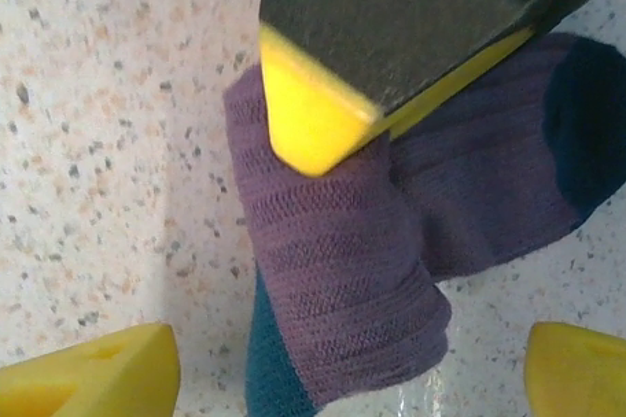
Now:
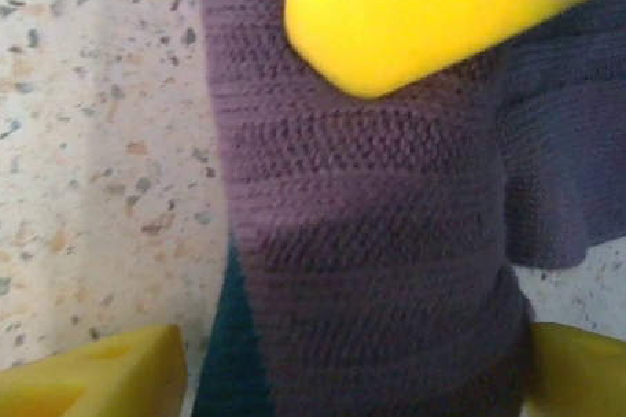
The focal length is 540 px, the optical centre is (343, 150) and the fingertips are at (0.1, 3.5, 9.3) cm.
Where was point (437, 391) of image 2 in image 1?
[368, 325]
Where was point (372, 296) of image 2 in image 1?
[327, 276]
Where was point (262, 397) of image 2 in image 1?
[278, 342]
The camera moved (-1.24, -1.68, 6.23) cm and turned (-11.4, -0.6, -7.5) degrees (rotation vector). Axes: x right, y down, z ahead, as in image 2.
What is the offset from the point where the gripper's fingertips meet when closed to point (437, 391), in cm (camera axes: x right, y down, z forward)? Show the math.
Match in image 1: (368, 325)
Lens distortion: small
With the camera's turn undone = (368, 325) rotated by (11.4, 0.6, 7.5) degrees = (357, 214)
Parallax in y = 214 - 391 = -177 px
Pixels from centre = 214 - 150 = 64 px
Depth = (focal length · move down - pixels from centre · move ahead) / parallax = (540 · (-1.68) - 64 · 6.23) / (-177) = (-907.2 - 398.72) / (-177) = -1305.92 / (-177) = 7.4 cm
Right of the camera = (x - centre x) · depth / focal length = (437 - 343) · 7.4 / 540 = 1.3 cm
Down from the camera = (y - centre y) · depth / focal length = (391 - 150) · 7.4 / 540 = 3.3 cm
Offset = (right, down, depth) - fingertips = (1.3, 3.3, 7.4) - (0.1, 3.5, 9.3) = (1.2, -0.2, -1.9) cm
Between the fingers? yes
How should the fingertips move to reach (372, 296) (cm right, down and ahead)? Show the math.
Match in image 1: (327, 276)
Lens distortion: small
With the camera's turn undone = (327, 276) rotated by (11.4, 0.6, 7.5) degrees = (324, 164)
Parallax in y = 164 - 296 = -132 px
Pixels from centre = 164 - 150 = 14 px
Depth = (focal length · move down - pixels from centre · move ahead) / parallax = (540 · (-1.68) - 14 · 6.23) / (-132) = (-907.2 - 87.22) / (-132) = -994.42 / (-132) = 7.5 cm
Right of the camera = (x - centre x) · depth / focal length = (372 - 343) · 7.5 / 540 = 0.4 cm
Down from the camera = (y - centre y) · depth / focal length = (296 - 150) · 7.5 / 540 = 2.0 cm
Offset = (right, down, depth) - fingertips = (0.4, 2.0, 7.5) - (0.1, 3.5, 9.3) = (0.3, -1.5, -1.8) cm
Between the fingers? no
